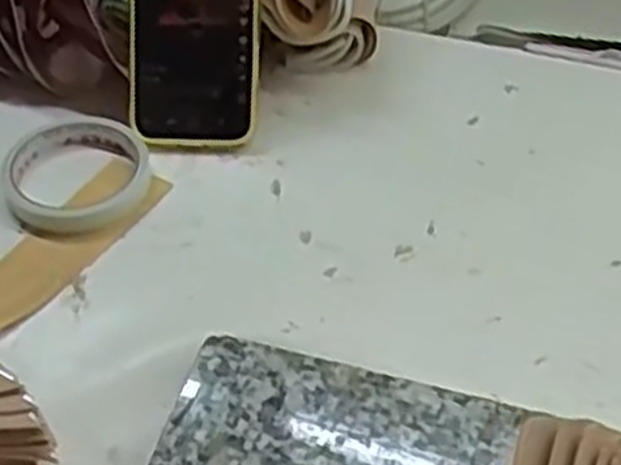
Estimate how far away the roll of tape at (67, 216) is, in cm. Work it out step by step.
Opposite edges: (1, 175), (152, 175)
Physical size: about 9.3 cm
Size in pixels = 152 - 1 = 151 px
Focal length: about 980 px
Distance from the camera = focal length * physical size / size in pixels = 980 * 9.3 / 151 = 60.4 cm
